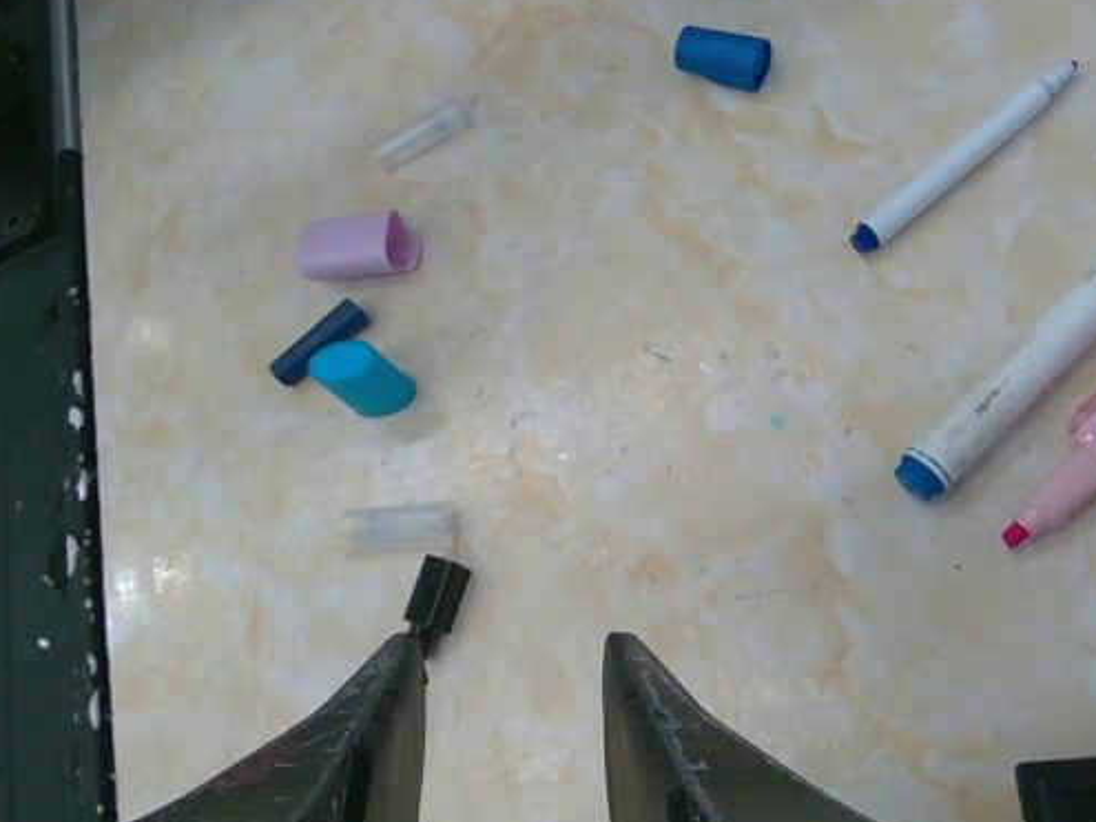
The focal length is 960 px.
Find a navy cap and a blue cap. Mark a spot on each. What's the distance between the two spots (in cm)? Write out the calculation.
Navy cap: pixel (342, 324), depth ~ 35.3 cm
Blue cap: pixel (718, 54), depth ~ 32.5 cm
Offset across the image ~ 15.9 cm
Depth offset = 35.3 - 32.5 = 2.8 cm
Distance = sqrt(offset across the image**2 + depth offset**2) = sqrt(15.9**2 + 2.8**2) = 16.1 cm
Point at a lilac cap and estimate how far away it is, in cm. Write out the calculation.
Pixel: (355, 247)
Opposite edges: (298, 255), (419, 238)
Span in pixels = sqrt((419 - 298)**2 + (255 - 238)**2) = 122 px
Real span ~ 4.5 cm
Distance = focal length * real span / span in pixels = 960 * 4.5 / 122 = 35.4 cm
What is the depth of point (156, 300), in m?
0.40
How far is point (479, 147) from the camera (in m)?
0.37
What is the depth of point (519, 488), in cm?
32.0
